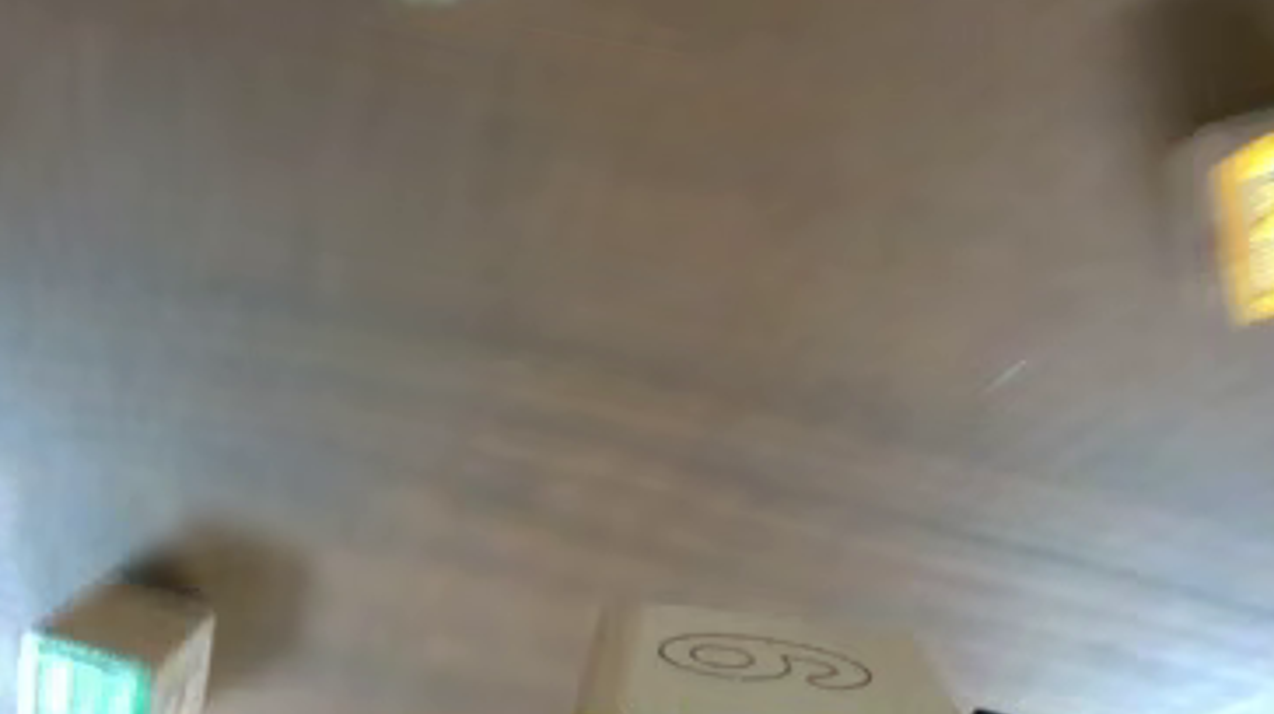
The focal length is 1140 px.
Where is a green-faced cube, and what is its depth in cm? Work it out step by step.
Location: (117, 652)
Edges: (23, 661), (206, 692)
Span in the image = √((206 − 23)² + (692 − 661)²) = 186 px
Real span ≈ 4.1 cm
Depth = focal length × real span ÷ span in the image = 1140 × 4.1 ÷ 186 = 25.1 cm
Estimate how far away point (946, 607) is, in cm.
25.9
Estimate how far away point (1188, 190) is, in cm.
22.6
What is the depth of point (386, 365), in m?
0.255
